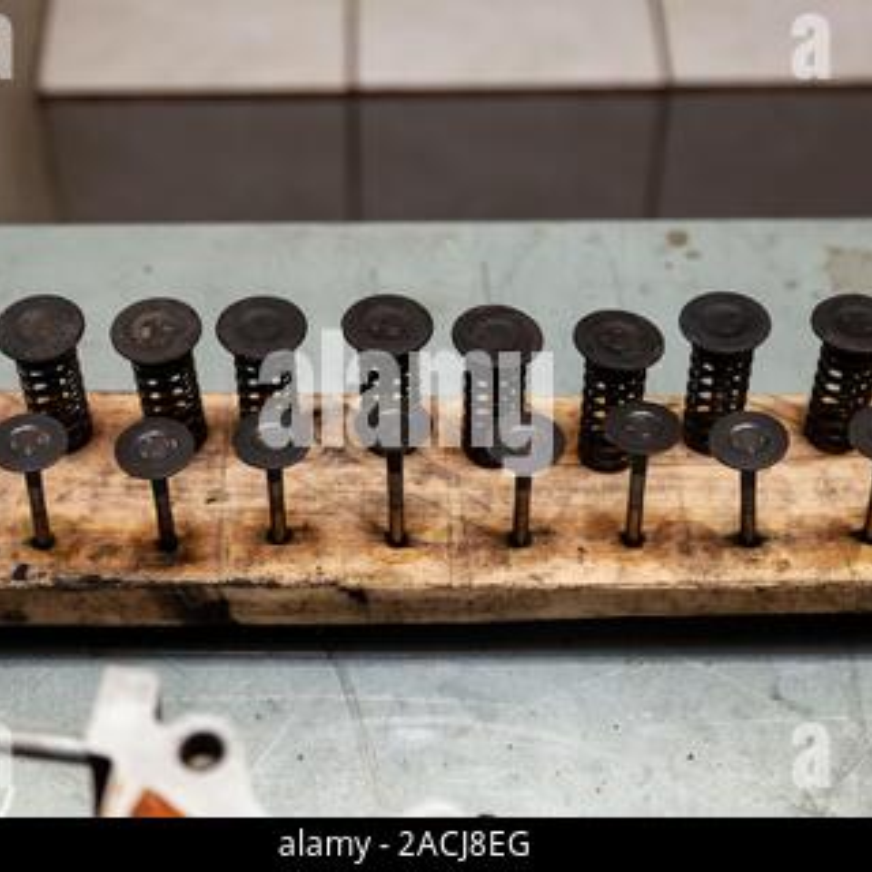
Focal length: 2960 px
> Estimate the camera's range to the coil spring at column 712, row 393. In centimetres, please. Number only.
116.3
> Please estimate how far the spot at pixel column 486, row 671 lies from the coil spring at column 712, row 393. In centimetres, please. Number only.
14.1
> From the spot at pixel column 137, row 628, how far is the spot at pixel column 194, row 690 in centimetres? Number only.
3.9
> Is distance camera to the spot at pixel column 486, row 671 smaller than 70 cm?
no
